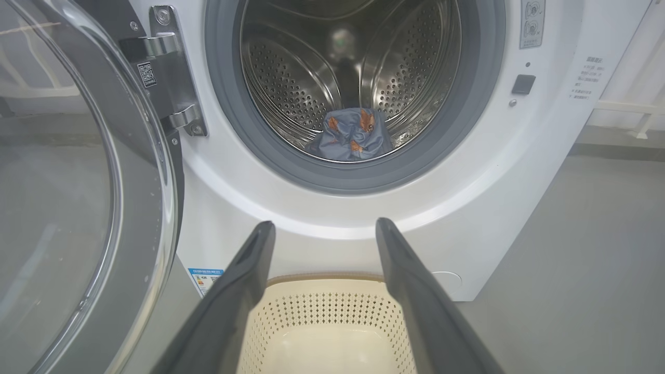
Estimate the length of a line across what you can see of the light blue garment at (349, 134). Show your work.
Real size ≈ 13.2 cm
Opposite edges: (318, 134), (388, 134)
Size in pixels = 388 - 318 = 70 px
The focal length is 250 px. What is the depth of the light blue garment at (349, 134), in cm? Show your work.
Depth = focal length · real size / size in pixels = 250 · 13.2 / 70 = 47.1 cm
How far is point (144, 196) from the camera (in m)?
0.18
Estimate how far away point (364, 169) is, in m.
0.38
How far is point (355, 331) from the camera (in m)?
0.48
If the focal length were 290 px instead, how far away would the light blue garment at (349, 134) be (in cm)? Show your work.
Depth = focal length · real size / size in pixels = 290 · 13.2 / 70 = 54.7 cm
